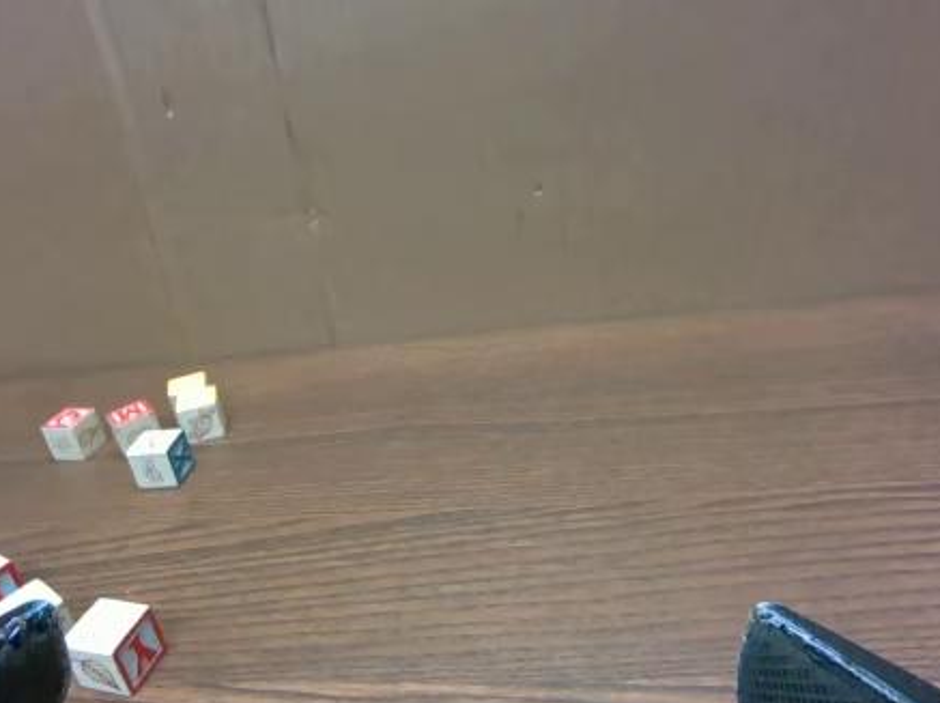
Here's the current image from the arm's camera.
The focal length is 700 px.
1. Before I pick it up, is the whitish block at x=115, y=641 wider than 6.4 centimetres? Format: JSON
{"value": false}
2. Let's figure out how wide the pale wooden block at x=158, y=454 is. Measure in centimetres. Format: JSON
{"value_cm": 4.1}
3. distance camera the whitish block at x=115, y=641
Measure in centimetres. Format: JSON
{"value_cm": 31.6}
